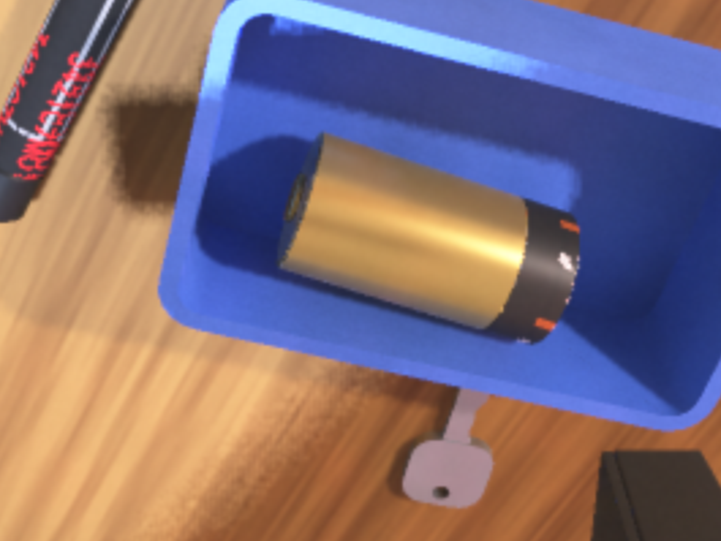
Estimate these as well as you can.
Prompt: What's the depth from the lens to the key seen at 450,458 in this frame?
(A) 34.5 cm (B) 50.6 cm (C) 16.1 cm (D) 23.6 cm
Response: D

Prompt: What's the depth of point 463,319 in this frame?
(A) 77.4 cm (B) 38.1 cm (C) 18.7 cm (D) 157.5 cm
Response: C

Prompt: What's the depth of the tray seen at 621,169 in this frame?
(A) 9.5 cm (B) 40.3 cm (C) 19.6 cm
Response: C

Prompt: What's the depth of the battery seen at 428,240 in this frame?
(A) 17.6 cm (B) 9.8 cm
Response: A

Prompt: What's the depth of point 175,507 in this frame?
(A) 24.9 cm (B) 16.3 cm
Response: A

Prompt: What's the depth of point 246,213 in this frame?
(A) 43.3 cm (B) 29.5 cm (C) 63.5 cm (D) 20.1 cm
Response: D

